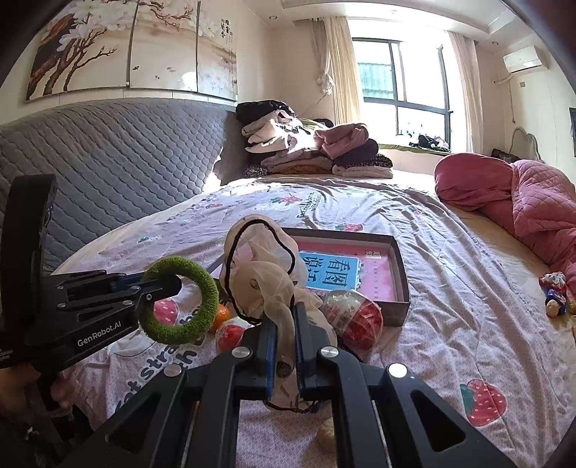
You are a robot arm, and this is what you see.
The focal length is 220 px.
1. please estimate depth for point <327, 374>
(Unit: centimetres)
6.9 centimetres
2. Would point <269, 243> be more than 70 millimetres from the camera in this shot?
yes
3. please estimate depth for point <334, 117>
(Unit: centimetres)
239.2 centimetres
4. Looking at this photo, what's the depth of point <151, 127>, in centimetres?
74.7 centimetres
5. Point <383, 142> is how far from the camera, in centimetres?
248.9 centimetres
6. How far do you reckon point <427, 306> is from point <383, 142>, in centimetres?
292.8 centimetres
